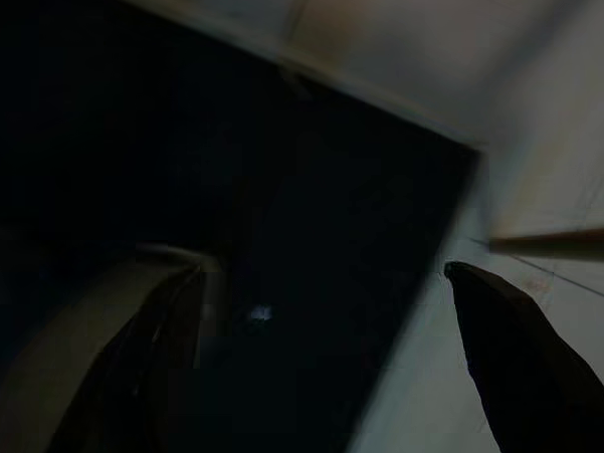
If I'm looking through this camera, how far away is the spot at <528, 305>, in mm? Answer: 83 mm
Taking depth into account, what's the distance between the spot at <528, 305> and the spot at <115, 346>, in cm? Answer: 7.9 cm
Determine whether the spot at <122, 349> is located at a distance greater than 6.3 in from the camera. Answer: No
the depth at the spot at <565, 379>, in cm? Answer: 6.7 cm
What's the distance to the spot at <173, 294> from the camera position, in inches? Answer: 3.4 in
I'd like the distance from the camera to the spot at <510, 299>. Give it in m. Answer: 0.084 m
